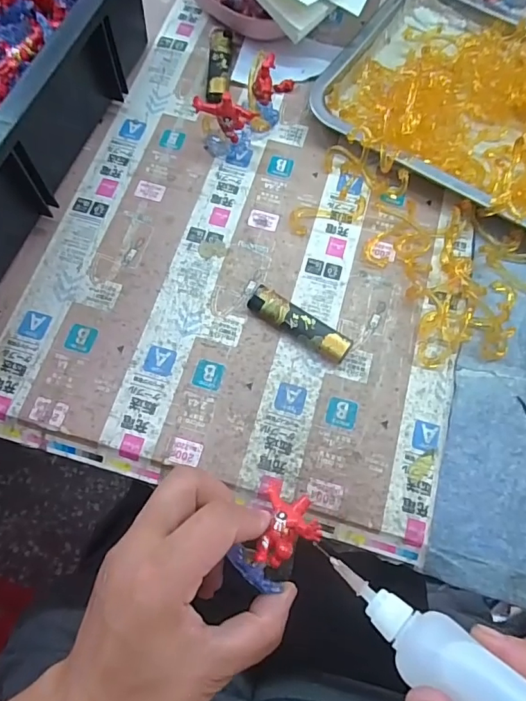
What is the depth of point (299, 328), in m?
0.337
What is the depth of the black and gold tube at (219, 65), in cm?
42.8
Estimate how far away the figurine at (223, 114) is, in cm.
38.4
